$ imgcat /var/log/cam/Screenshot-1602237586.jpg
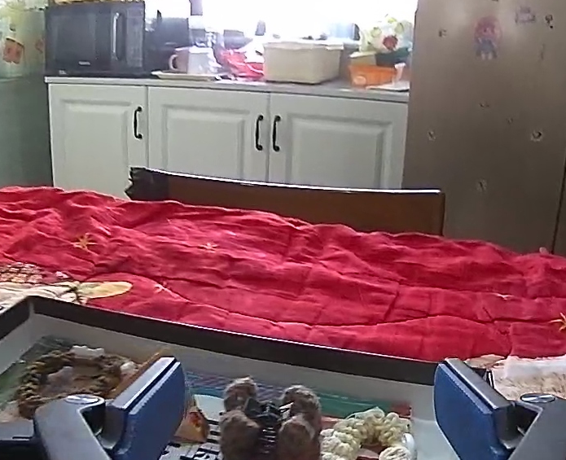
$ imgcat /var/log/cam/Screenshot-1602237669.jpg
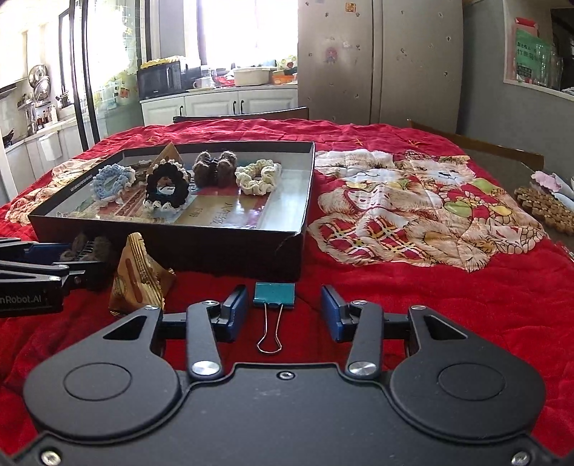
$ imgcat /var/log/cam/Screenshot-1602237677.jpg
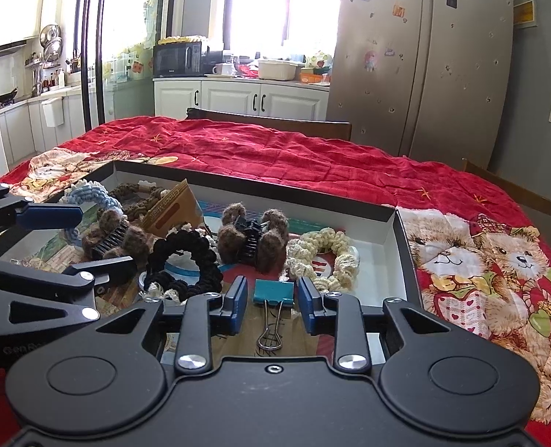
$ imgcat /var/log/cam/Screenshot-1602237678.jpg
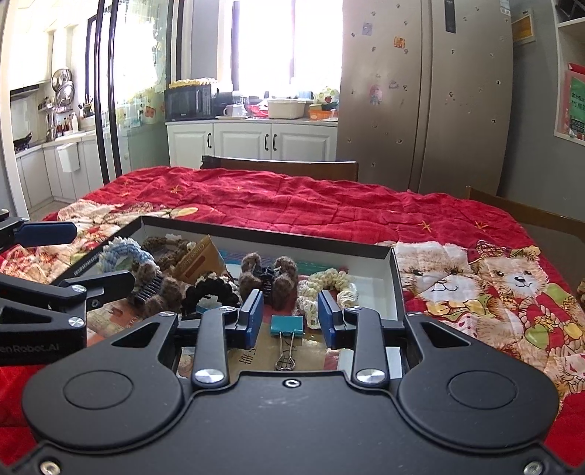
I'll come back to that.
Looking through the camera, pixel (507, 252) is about 33 centimetres away.
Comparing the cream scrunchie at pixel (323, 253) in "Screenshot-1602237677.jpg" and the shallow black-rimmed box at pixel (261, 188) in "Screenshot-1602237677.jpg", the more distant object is the shallow black-rimmed box.
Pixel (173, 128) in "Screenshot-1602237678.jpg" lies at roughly 191 centimetres from the camera.
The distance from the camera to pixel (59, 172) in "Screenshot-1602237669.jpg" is 44 centimetres.
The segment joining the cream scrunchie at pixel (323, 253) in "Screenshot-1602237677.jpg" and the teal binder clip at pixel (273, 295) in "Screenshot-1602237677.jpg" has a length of 6 centimetres.
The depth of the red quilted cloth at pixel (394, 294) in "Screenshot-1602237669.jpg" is 17 centimetres.
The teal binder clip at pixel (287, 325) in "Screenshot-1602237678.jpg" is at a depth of 21 centimetres.
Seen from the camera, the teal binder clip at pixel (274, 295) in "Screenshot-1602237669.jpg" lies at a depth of 17 centimetres.
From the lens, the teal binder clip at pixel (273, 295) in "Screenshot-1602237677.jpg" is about 18 centimetres away.
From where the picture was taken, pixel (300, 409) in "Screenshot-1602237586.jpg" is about 32 centimetres away.
